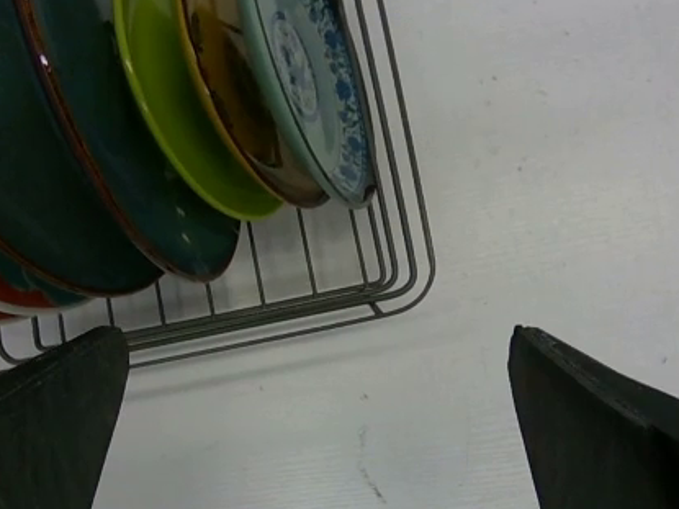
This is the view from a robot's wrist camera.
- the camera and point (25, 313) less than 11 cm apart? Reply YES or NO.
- NO
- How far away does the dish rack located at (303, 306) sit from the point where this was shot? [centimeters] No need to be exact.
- 38 cm
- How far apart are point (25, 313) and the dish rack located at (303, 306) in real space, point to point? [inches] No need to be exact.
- 6 in
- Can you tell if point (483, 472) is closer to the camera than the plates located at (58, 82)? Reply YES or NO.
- NO
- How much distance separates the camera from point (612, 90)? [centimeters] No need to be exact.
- 38 cm
